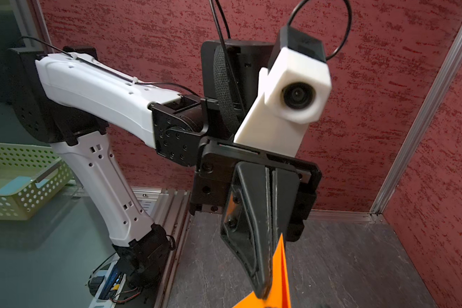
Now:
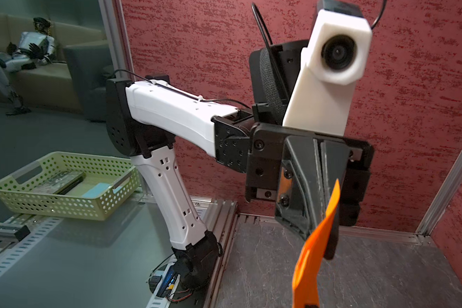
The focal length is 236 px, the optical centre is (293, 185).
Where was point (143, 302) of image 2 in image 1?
[83, 306]
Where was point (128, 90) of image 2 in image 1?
[39, 63]
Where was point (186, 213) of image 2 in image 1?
[127, 206]
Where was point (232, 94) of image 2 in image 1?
[177, 74]
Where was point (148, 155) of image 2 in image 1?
[73, 142]
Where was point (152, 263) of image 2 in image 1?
[93, 263]
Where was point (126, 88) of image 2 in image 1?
[36, 61]
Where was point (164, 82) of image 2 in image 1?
[88, 57]
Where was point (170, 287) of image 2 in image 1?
[115, 287]
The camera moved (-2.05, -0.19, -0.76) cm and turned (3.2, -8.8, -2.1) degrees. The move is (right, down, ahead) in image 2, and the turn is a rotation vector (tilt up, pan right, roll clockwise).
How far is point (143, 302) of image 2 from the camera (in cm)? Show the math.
In image 1: (83, 306)
Lens distortion: small, but non-square pixels can throw off triangulation
Depth by eye ≈ 53.4 cm
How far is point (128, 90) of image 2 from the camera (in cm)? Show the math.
In image 1: (39, 63)
Lens distortion: small, but non-square pixels can throw off triangulation
Depth by eye ≈ 35.0 cm
